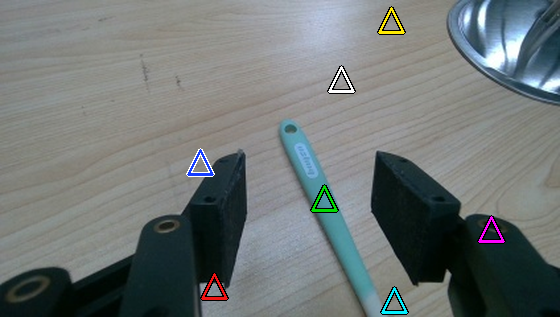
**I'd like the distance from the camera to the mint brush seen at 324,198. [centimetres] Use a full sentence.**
From the viewpoint of this photo, the mint brush seen at 324,198 is 15.5 centimetres away.

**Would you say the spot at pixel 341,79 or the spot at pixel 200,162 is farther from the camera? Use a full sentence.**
From the camera's viewpoint, the farther of the spot at pixel 341,79 and the spot at pixel 200,162 is the spot at pixel 341,79.

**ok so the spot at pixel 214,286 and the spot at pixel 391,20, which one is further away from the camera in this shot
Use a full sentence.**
Between the spot at pixel 391,20 and the spot at pixel 214,286, the one that lies farther from the camera is the spot at pixel 391,20.

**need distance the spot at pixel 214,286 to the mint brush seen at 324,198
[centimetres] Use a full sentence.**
The 3D distance between the spot at pixel 214,286 and the mint brush seen at 324,198 comes to 7.1 centimetres.

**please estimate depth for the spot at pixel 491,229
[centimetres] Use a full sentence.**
The z-distance from the camera to the spot at pixel 491,229 is 6.3 centimetres.

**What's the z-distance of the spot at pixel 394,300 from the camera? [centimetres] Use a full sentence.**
The distance from the camera to the spot at pixel 394,300 is 13.7 centimetres.

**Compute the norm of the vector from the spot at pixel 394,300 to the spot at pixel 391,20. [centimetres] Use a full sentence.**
The distance from the spot at pixel 394,300 to the spot at pixel 391,20 is 22.5 centimetres.

